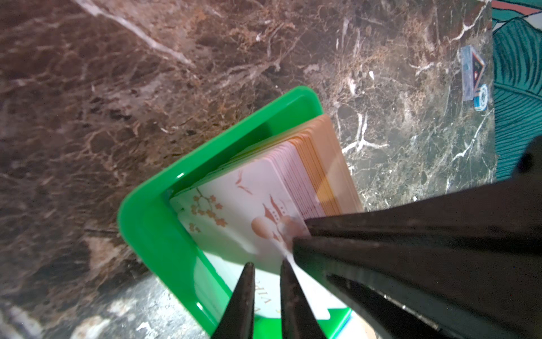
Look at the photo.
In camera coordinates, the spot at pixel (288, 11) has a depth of 13.0cm.
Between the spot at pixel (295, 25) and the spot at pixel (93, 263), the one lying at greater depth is the spot at pixel (295, 25).
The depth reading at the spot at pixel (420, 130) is 23.0cm.
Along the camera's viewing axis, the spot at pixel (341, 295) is 7.4cm out.
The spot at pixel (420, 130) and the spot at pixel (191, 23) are 26.3cm apart.
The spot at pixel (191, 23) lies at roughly 10.1cm from the camera.
